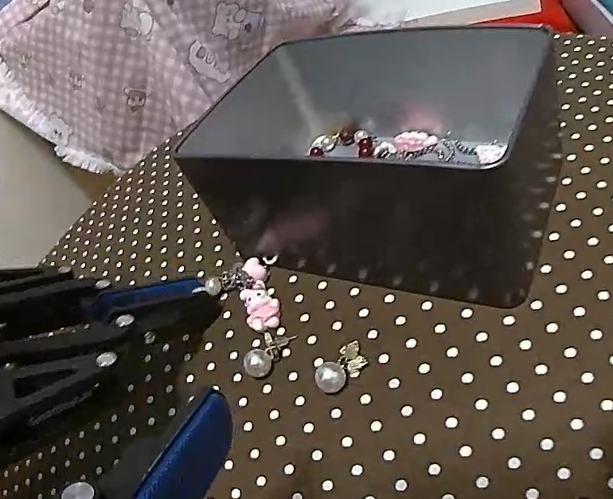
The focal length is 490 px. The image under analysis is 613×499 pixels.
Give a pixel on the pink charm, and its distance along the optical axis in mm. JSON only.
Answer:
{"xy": [261, 307], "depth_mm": 216}

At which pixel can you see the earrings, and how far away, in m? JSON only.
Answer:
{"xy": [257, 363], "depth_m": 0.191}

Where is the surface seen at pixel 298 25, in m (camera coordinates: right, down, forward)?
(-0.037, -0.500, 1.032)

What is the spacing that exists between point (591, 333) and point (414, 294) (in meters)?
0.071

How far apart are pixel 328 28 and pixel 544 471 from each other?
117.5 cm

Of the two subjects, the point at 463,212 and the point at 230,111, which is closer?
the point at 463,212

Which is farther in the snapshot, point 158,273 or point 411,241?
point 158,273

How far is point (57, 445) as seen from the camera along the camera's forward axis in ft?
0.716

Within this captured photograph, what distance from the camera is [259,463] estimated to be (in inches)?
6.69

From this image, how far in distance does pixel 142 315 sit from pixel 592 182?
0.206 metres

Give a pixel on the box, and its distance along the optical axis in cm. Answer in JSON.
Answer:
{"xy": [380, 231], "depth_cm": 17.2}

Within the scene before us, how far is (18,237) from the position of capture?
0.907 m

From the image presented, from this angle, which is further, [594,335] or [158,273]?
[158,273]

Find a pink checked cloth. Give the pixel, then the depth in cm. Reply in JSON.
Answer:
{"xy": [173, 15], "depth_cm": 74.5}

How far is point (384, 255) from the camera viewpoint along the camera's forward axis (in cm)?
18.2

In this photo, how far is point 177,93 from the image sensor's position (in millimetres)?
788

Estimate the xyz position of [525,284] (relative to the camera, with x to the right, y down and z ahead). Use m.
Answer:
(0.078, 0.013, 0.165)

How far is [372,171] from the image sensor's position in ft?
0.490

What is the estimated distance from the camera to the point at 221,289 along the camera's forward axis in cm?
23.7

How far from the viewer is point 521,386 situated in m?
0.148
